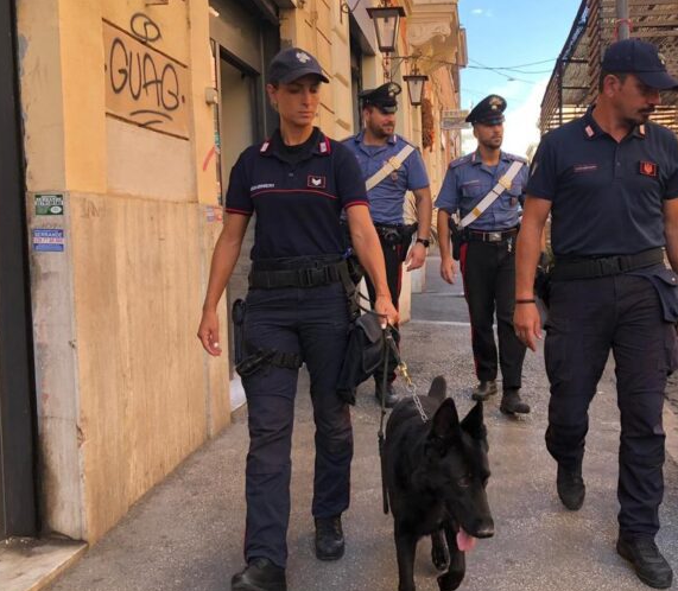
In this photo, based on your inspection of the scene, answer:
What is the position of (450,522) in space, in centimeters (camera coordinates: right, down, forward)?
(37, 76, 239)

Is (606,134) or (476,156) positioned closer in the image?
(606,134)

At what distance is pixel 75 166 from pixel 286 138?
2.94 ft

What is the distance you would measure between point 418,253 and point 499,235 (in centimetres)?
59

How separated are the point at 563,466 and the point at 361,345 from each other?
1.35 m

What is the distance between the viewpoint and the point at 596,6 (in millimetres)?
9863

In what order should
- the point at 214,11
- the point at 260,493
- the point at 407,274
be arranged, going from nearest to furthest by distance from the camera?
the point at 260,493 → the point at 214,11 → the point at 407,274

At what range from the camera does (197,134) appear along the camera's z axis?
170 inches

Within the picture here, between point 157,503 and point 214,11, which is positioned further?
point 214,11

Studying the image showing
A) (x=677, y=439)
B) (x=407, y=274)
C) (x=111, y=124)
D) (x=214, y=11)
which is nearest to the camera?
(x=111, y=124)

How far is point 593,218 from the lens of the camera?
291cm

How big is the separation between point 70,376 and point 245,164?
44.8 inches

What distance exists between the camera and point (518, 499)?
357cm

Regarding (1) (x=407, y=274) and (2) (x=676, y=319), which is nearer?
(2) (x=676, y=319)

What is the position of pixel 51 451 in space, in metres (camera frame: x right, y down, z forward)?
(-1.20, 0.65, 3.00)

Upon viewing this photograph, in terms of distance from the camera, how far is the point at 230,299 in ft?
19.0

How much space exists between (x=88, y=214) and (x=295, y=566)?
1707mm

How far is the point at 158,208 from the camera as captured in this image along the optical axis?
3.76 metres

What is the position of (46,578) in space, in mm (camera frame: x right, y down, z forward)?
(-1126, 1092, 2781)

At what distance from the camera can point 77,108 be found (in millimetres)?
2981

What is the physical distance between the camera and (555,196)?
3.03 metres

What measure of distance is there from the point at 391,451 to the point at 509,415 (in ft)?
8.25

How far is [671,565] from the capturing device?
289cm
